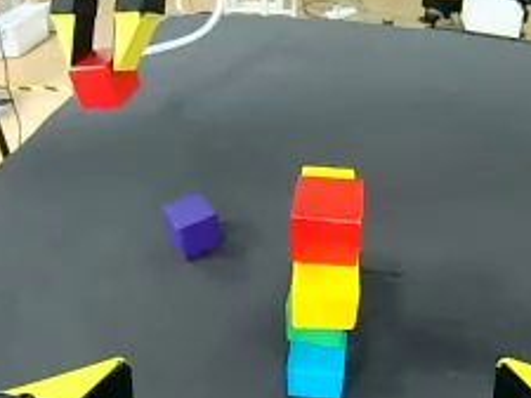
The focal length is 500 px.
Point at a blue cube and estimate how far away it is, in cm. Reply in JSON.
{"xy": [312, 373], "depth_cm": 25.6}
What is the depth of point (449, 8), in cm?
286.9
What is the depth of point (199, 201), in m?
0.35
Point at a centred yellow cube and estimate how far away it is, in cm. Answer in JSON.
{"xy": [324, 290], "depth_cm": 22.6}
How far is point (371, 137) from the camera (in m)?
0.48
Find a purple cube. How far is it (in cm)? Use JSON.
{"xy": [192, 222], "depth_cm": 33.4}
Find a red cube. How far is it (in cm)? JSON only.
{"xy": [329, 203], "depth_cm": 22.0}
